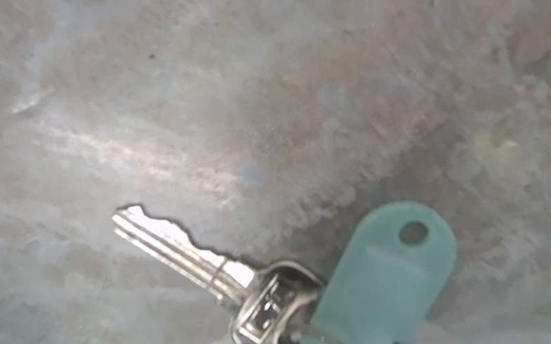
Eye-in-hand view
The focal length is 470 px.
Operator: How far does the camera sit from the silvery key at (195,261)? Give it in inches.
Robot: 4.4
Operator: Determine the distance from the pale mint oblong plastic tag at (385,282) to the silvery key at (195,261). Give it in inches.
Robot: 1.7
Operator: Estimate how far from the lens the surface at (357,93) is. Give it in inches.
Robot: 3.5
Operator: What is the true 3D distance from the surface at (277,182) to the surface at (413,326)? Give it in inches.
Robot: 1.7
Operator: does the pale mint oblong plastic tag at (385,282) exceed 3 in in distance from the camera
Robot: yes
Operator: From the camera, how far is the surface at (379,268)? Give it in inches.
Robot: 4.0
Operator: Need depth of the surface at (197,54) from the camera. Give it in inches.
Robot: 3.6
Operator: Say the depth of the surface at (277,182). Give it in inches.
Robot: 3.9
